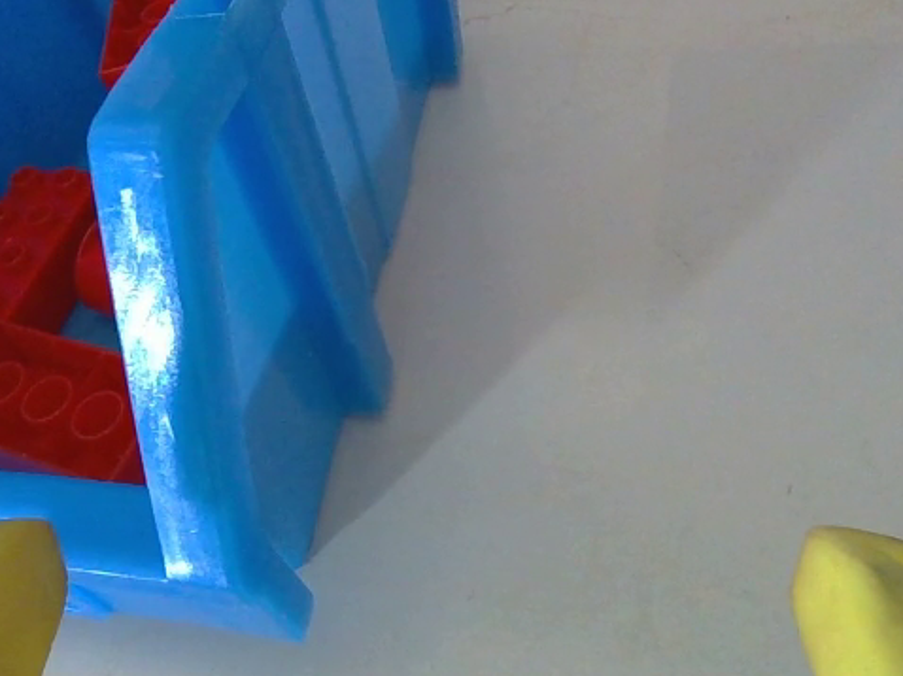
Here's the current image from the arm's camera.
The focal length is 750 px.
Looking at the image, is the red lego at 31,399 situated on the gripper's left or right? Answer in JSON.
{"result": "left"}

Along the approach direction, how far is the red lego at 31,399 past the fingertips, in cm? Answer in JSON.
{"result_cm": 7.9}

